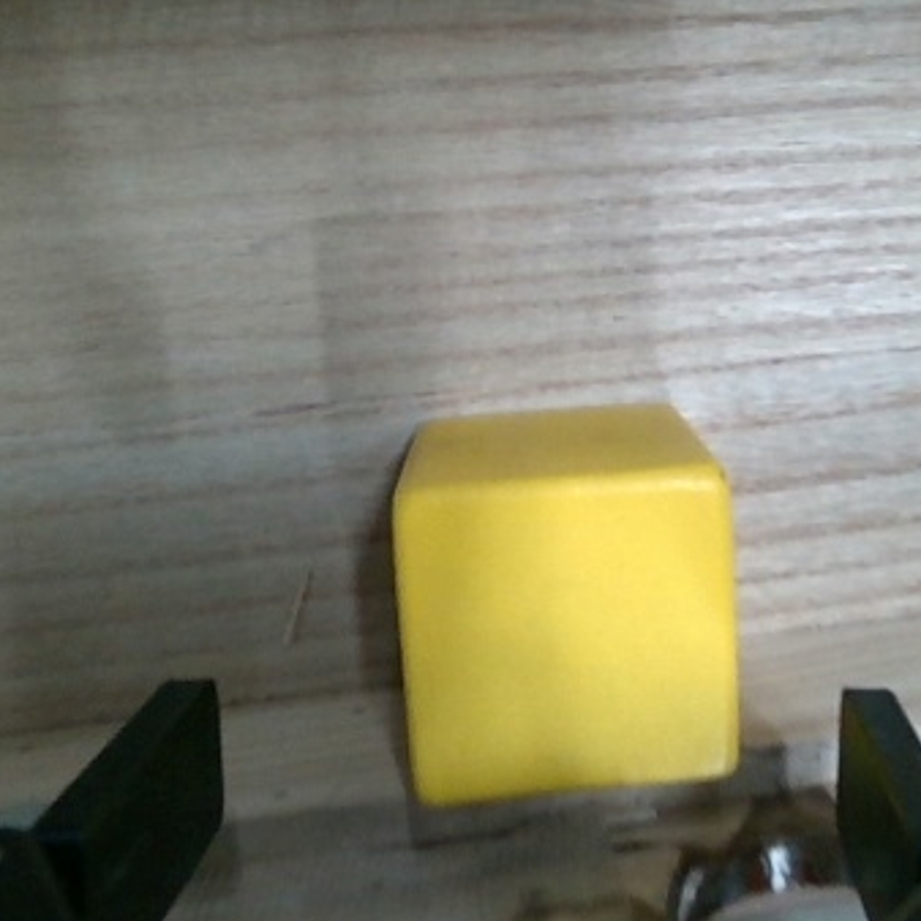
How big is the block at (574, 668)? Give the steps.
Physical span ≈ 6.5 cm
Opposite edges: (543, 412), (592, 815)
Span in pixels = √((592 − 543)² + (815 − 412)²) = 406 px
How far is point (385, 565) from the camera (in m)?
0.193
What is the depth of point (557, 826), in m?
0.160
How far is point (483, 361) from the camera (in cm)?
19.1
